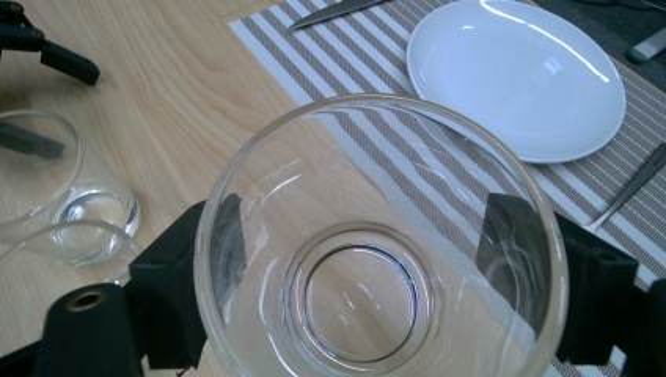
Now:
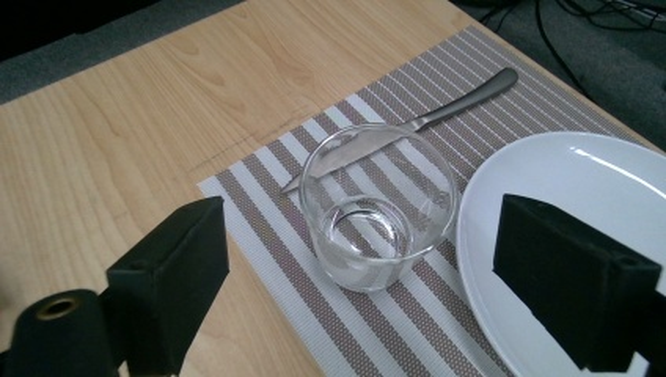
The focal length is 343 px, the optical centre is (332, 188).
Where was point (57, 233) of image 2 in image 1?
[128, 48]
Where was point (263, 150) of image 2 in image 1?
[274, 7]
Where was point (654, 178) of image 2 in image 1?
[548, 29]
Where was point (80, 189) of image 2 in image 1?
[142, 24]
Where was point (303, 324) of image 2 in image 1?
[303, 101]
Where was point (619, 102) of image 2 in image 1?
hidden
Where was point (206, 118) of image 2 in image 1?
out of view
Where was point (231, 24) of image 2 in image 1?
out of view
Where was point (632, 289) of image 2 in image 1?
on the gripper
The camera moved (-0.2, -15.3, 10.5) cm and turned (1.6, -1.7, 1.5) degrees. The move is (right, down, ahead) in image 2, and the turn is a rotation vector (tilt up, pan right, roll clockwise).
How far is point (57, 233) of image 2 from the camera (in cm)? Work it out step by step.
Match in image 1: (128, 48)
Lens distortion: small
Corrected for the turn = (128, 48) rotated by (-1.6, 1.7, -1.5) degrees = (140, 66)
Disparity in y = 66 - 233 = -167 px
Pixels from centre = 66 - 188 = -122 px
Depth = (focal length * move down - pixels from centre * move ahead) / disparity = (343 * (-15.3) - (-122) * 10.5) / (-167) = (-5247.9 - (-1281)) / (-167) = -3966.9 / (-167) = 23.8 cm
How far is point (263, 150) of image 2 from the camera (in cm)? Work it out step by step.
Match in image 1: (274, 7)
Lens distortion: small
Corrected for the turn = (274, 7) rotated by (-1.6, 1.7, -1.5) degrees = (281, 21)
Disparity in y = 21 - 150 = -129 px
Pixels from centre = 21 - 188 = -167 px
Depth = (focal length * move down - pixels from centre * move ahead) / disparity = (343 * (-15.3) - (-167) * 10.5) / (-129) = (-5247.9 - (-1753.5)) / (-129) = -3494.4 / (-129) = 27.1 cm
